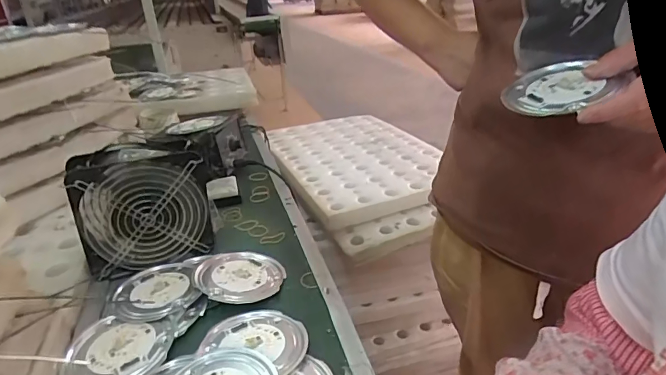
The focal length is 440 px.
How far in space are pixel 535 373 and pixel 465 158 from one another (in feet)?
1.020

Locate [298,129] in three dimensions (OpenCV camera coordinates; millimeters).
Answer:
(-104, -172, 1298)

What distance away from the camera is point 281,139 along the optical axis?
1246 mm

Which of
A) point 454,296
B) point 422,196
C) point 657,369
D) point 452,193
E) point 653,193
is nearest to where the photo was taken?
point 657,369

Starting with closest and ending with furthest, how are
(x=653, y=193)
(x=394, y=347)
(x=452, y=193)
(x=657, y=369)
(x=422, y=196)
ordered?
(x=657, y=369)
(x=653, y=193)
(x=452, y=193)
(x=422, y=196)
(x=394, y=347)

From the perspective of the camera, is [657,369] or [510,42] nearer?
[657,369]

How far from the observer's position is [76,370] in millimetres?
412

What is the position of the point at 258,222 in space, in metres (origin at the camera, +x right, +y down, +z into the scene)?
(-0.112, 0.053, 0.661)

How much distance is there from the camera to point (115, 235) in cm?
52.6

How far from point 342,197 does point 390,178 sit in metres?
0.135

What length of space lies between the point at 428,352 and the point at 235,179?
2.169 ft

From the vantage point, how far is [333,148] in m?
1.151

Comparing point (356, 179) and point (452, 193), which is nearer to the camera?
point (452, 193)

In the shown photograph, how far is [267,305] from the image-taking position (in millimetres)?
484

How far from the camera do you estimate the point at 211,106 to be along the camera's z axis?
1135 millimetres

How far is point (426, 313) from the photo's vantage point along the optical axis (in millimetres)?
1093

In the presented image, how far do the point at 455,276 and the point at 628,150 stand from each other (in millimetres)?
298

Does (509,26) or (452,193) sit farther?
(452,193)

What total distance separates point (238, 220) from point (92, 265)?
8.21 inches

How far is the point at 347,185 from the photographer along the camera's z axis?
37.45 inches

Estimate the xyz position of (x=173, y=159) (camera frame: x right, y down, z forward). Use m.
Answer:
(-0.192, -0.033, 0.528)

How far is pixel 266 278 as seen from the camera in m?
0.531

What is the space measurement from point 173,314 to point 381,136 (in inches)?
33.89
